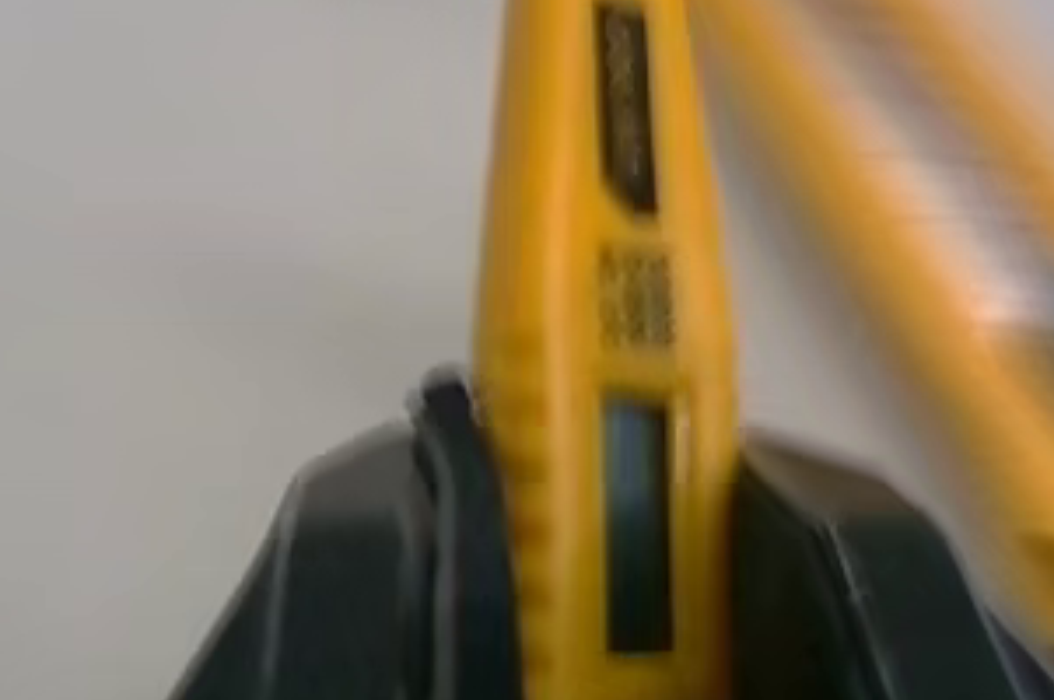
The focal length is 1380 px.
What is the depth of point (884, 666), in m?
0.07
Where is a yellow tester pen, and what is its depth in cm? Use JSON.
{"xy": [604, 320], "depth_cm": 8.7}
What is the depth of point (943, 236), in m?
0.15
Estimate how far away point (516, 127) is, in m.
0.09
